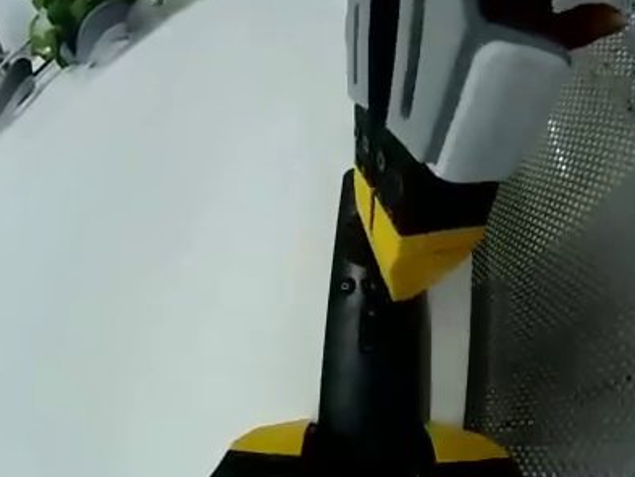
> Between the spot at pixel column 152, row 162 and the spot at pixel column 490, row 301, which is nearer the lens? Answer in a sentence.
It's the spot at pixel column 490, row 301.
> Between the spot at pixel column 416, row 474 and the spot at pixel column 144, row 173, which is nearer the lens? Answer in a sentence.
It's the spot at pixel column 416, row 474.
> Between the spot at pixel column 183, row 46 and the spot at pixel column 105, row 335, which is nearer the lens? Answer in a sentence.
It's the spot at pixel column 105, row 335.
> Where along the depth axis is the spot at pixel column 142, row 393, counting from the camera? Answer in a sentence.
The camera is 134 mm from the spot at pixel column 142, row 393.
